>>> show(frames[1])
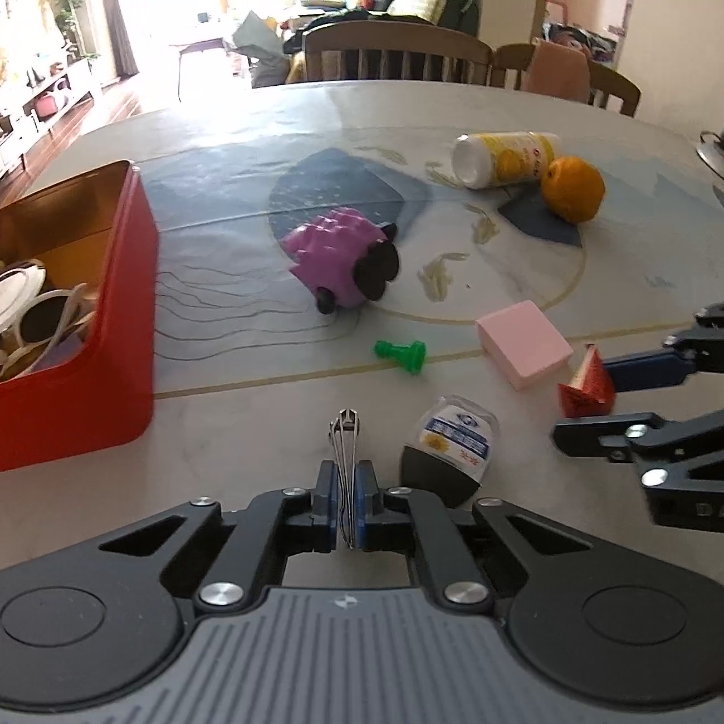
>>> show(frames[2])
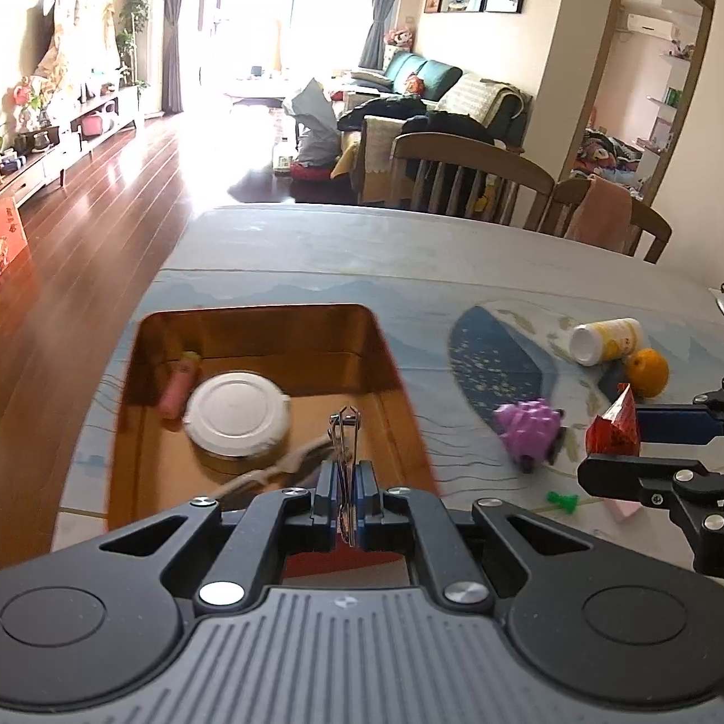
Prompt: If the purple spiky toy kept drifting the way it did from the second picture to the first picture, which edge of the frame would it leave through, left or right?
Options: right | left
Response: left

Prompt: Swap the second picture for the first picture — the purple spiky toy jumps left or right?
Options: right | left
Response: left

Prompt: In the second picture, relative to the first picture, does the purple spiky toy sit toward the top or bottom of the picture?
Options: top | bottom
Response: bottom

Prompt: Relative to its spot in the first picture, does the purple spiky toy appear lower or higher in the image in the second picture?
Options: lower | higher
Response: lower

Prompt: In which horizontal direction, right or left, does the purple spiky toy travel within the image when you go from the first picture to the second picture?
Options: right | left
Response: right

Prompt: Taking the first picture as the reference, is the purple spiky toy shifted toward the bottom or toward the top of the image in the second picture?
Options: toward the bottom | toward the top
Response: toward the bottom

